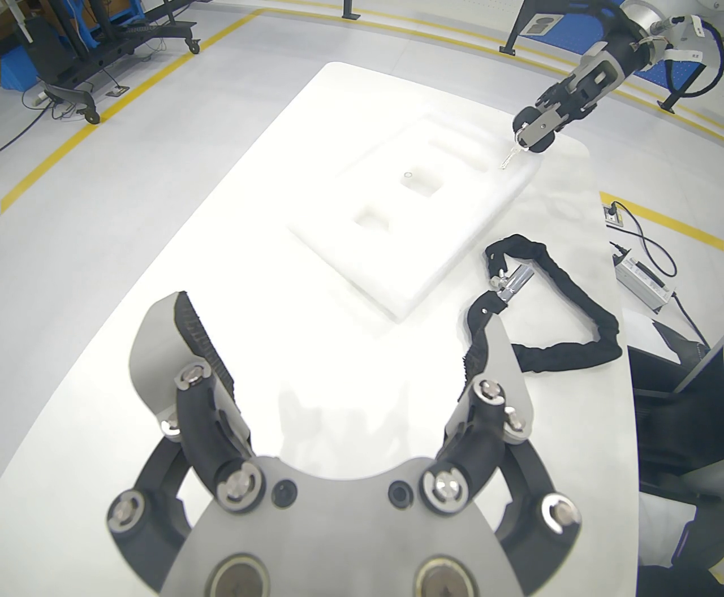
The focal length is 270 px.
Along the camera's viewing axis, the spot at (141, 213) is 44.6 in out.
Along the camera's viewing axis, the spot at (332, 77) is 21.5 in out.
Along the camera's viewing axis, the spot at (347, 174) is 14.3 in out.
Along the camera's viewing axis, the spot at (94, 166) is 49.3 in out.
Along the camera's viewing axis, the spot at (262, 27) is 82.9 in out.
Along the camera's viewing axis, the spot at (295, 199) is 14.9 in out.
